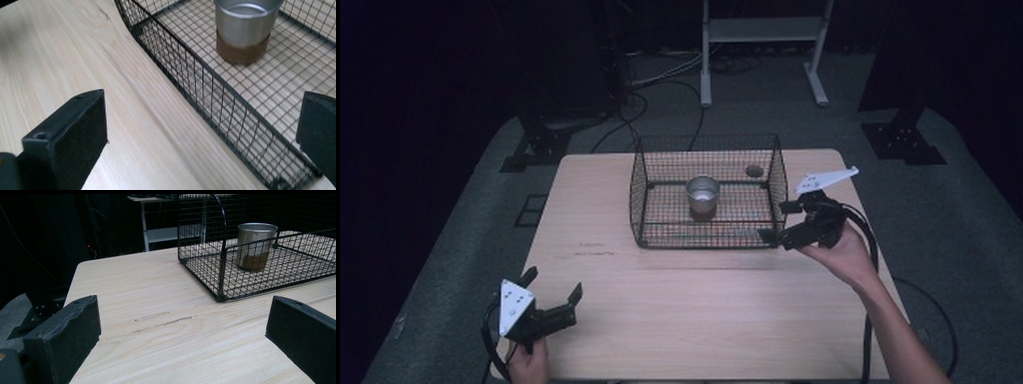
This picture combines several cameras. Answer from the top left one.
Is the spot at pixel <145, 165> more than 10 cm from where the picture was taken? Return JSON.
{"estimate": true}
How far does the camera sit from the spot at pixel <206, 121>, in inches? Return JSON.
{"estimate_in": 11.1}
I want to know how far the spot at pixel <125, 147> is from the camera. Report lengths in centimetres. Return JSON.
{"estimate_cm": 28.3}
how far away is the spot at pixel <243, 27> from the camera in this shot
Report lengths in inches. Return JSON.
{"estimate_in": 9.8}
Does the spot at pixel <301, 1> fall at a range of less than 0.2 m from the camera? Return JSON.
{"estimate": false}
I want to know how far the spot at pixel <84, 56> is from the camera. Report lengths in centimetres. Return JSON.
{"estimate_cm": 37.5}
